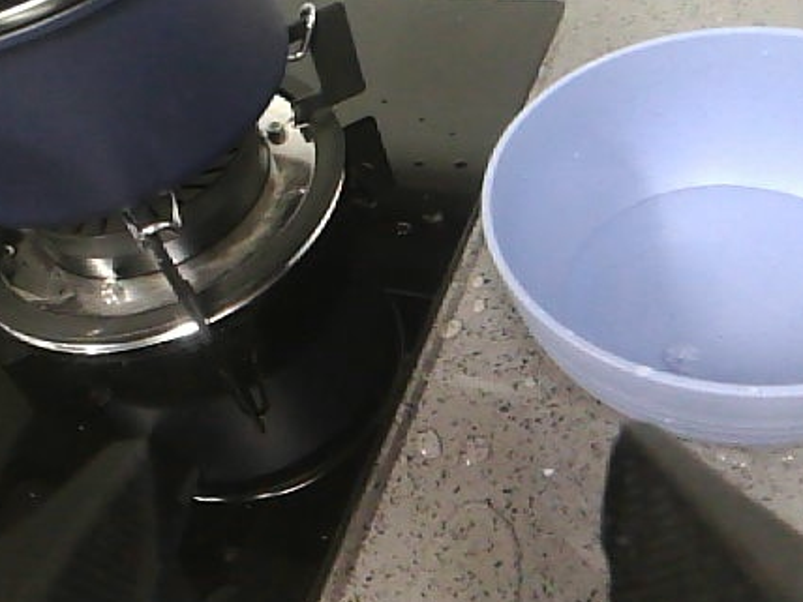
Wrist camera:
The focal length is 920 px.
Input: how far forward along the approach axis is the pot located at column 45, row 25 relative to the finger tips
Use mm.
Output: Projected onto the approach axis, the distance from the fingertips to the pot located at column 45, row 25 comes to 181 mm.
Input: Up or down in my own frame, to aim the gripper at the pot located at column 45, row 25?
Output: In the gripper's frame, pointing straight at the pot located at column 45, row 25 requires the gripper to move up.
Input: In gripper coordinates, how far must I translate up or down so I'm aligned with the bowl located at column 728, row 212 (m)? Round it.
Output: The TCP, moving up or down in gripper coordinates to center on the bowl located at column 728, row 212, needs to go 0.03 m down.
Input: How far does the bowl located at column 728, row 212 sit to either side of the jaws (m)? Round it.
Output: With respect to the gripper tips, the lateral displacement of the bowl located at column 728, row 212 is 0.13 m to the right.
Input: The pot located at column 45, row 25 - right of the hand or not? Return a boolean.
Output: false
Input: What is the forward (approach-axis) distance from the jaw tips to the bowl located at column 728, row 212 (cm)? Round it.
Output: Measured along the approach axis, the fingertips are short of the bowl located at column 728, row 212 by 22 cm.
